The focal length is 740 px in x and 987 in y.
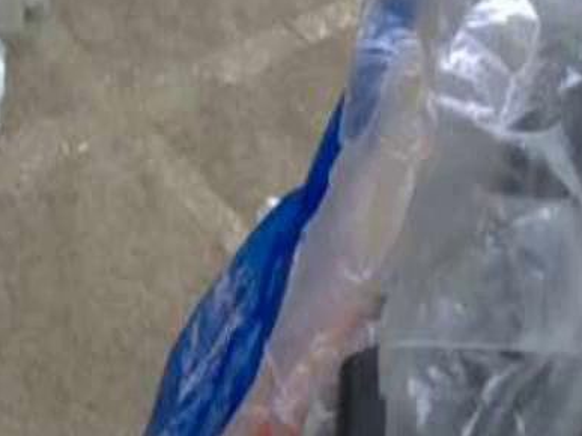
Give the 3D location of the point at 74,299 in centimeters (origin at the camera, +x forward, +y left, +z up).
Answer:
(58.3, 16.3, -4.9)

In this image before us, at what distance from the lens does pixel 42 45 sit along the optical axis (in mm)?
754

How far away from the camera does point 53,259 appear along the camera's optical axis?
0.598 meters

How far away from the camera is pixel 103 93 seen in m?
0.750

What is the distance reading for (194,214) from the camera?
70.0 centimetres

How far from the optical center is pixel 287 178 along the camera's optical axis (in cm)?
80.2

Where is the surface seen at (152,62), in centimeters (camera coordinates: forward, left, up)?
(81.8, 14.2, 12.0)

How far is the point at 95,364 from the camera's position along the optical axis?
1.816ft

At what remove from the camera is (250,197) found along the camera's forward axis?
29.55 inches

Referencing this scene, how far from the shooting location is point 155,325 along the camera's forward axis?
0.600 meters

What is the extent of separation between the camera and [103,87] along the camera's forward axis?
2.482 feet
